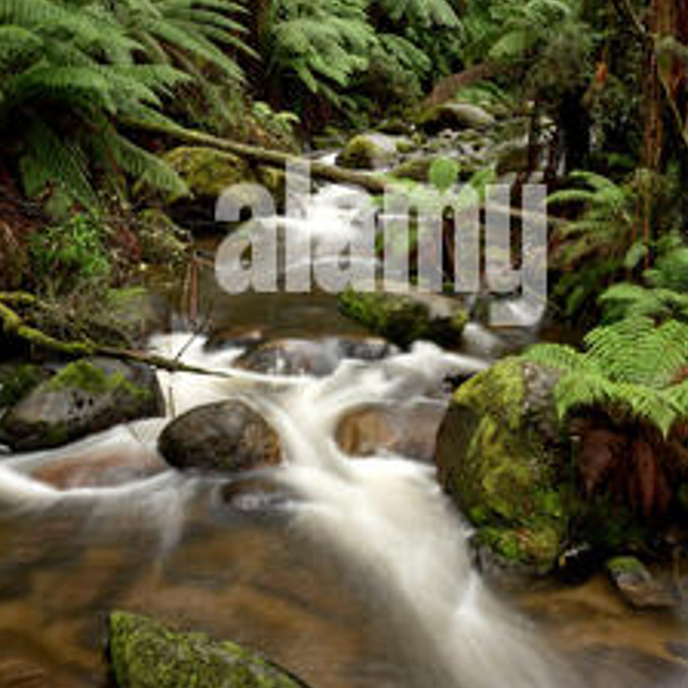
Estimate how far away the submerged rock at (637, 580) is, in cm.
358.0
